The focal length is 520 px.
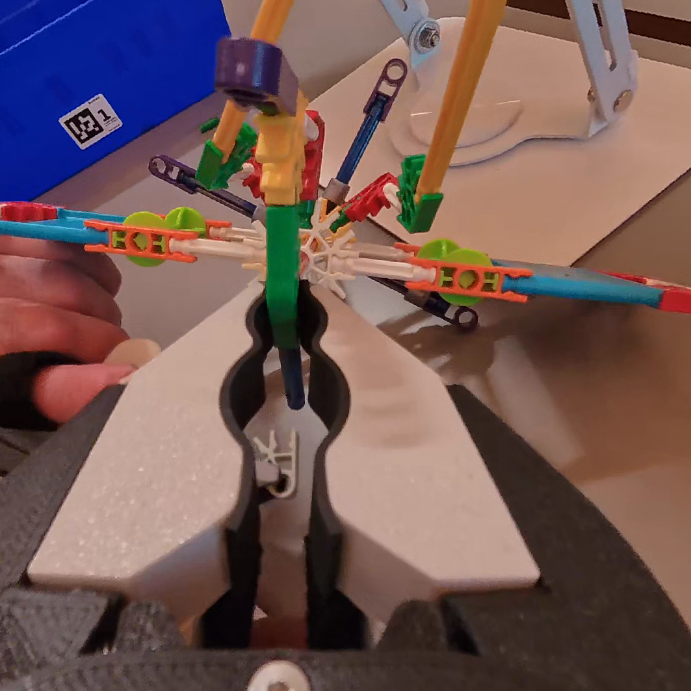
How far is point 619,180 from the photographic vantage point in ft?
0.855

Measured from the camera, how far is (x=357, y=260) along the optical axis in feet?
0.519

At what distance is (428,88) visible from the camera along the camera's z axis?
0.336 meters

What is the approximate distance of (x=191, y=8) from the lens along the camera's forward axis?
0.372m

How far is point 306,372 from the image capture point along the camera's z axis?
24.1 cm

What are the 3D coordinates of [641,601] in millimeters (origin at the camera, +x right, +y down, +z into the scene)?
(34, 30, 67)

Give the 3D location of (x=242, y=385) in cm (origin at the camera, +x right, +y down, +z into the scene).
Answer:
(-2.1, 0.7, 9.9)

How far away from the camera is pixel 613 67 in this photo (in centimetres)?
24.5

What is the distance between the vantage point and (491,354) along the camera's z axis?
0.230m

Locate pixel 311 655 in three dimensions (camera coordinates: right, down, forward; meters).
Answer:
(-0.004, 0.031, 0.053)

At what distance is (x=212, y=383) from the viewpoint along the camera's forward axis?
92 millimetres

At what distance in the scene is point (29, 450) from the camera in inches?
6.05
